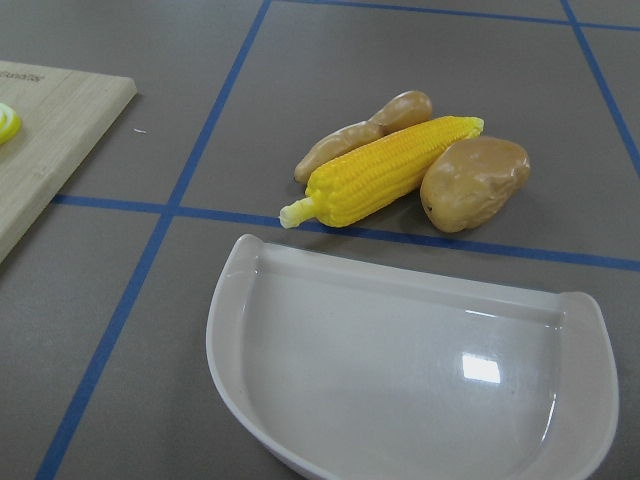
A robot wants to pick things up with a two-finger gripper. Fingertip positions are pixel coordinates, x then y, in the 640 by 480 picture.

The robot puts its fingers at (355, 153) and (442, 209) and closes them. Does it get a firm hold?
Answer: No

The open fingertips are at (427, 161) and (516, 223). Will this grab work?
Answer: Yes

